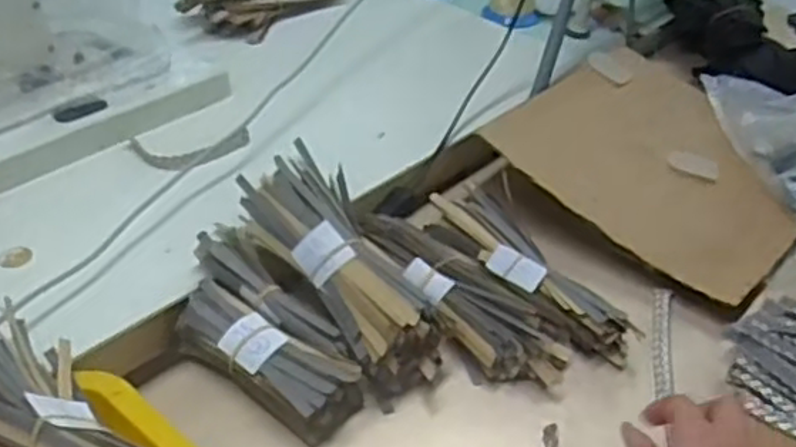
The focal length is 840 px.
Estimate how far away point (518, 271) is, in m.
0.673
